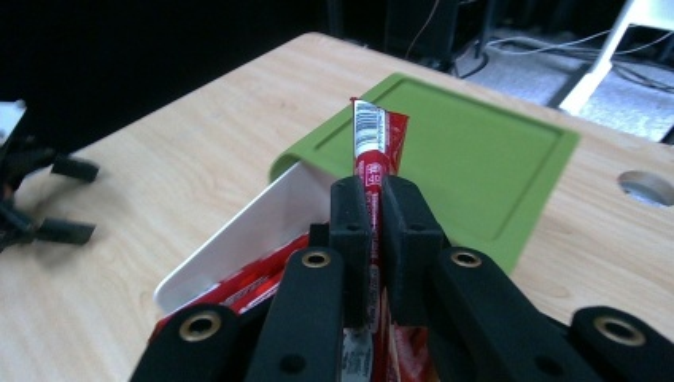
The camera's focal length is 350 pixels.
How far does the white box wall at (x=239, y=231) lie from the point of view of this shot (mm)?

Maybe 204 millimetres.

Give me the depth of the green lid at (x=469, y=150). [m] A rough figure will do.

Its depth is about 0.21 metres.

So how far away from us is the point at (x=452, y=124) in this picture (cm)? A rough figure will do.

About 23 centimetres from the camera.

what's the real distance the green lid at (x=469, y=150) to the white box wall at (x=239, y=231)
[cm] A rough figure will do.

It comes to 15 centimetres.

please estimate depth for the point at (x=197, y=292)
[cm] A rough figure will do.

That's 19 centimetres.

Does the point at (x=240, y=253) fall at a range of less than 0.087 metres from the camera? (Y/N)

N

